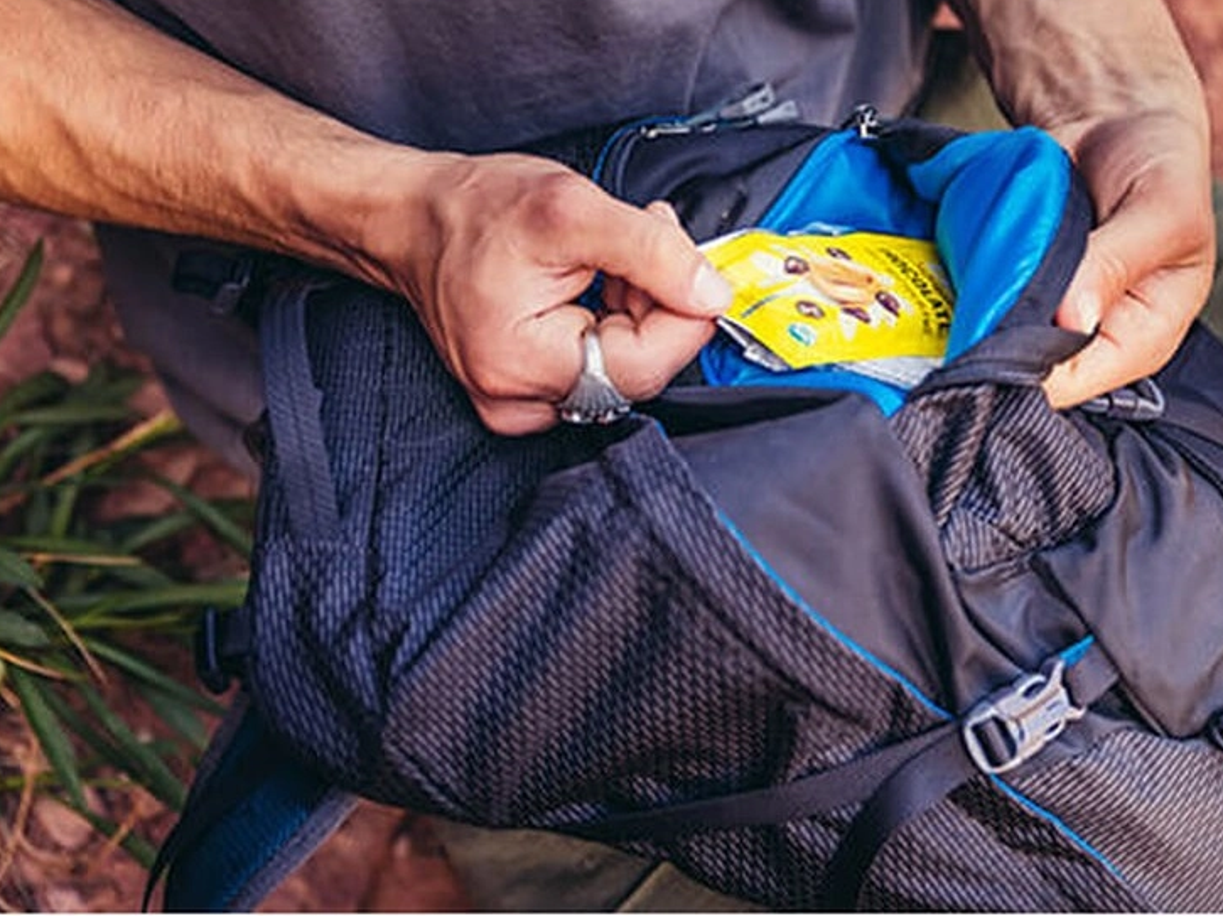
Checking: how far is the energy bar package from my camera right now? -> 101.9cm
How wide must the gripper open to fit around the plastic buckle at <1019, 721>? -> 2.5cm
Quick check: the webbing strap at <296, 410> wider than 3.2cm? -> no
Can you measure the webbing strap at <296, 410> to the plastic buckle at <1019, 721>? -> 30.0cm
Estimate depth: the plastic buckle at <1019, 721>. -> 97.0cm
